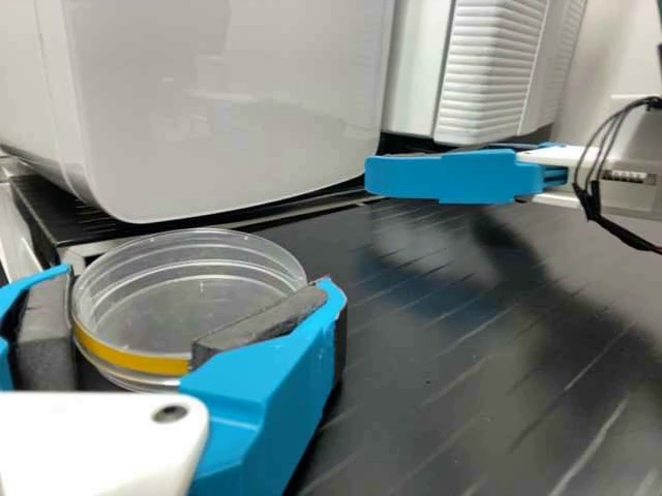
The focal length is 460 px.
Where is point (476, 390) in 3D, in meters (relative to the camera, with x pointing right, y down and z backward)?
(0.057, 0.056, -0.181)

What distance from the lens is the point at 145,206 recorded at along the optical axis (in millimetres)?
278

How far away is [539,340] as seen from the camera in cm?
21.7

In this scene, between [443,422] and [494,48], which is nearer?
[443,422]

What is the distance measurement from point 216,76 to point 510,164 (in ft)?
0.617

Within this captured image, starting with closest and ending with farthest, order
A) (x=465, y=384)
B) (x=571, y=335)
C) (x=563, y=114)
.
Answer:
1. (x=465, y=384)
2. (x=571, y=335)
3. (x=563, y=114)

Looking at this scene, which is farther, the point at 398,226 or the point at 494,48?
the point at 494,48

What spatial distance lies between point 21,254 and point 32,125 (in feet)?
0.817

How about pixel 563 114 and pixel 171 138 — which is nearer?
pixel 171 138

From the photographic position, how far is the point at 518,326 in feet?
0.745

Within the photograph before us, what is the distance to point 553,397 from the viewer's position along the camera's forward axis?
180mm

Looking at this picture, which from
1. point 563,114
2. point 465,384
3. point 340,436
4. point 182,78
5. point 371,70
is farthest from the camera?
point 563,114

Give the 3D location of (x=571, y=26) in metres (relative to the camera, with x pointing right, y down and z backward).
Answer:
(0.290, -0.260, -0.557)

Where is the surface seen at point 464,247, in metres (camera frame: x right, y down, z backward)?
(0.093, 0.002, -0.317)

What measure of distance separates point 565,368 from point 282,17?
264mm

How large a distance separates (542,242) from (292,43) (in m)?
0.225

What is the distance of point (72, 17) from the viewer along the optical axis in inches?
8.66

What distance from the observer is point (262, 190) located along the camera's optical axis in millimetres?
346

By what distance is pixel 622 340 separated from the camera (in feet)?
0.727

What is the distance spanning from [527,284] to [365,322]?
0.363ft

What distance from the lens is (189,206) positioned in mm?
302

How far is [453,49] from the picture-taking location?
41.1 centimetres

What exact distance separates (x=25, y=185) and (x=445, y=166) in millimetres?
324
